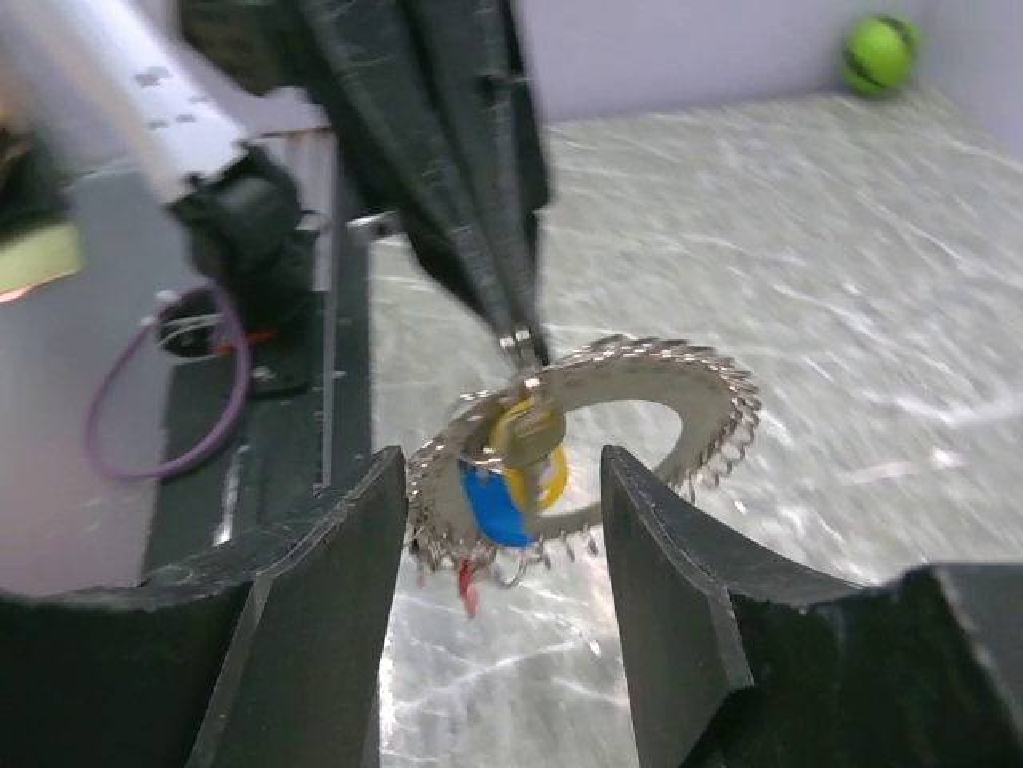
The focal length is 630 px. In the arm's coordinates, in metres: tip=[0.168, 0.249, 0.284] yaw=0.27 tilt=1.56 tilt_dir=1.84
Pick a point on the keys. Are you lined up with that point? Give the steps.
Keys: pixel (509, 471)
Spot straight below the gripper: (528, 713)
Error right in the picture ≈ 0.000 m
Error up in the picture ≈ 0.025 m
Picture right, in the arm's axes = (cos(yaw), sin(yaw)) = (cos(0.27), sin(0.27)) = (0.964, 0.267)
Picture up, in the arm's axes = (-sin(yaw), cos(yaw)) = (-0.267, 0.964)
Move = error right * picture right + error up * picture up = 0.000 * (0.964, 0.267) + 0.025 * (-0.267, 0.964) = (-0.007, 0.024) m
Target = tip + move = (0.168, 0.249) + (-0.007, 0.024) = (0.161, 0.273) m
Length of the move = sqrt((-0.007)^2 + 0.024^2) = 0.025 m
Lined up (within 0.02 m)? 0.025 >= 0.02, so no
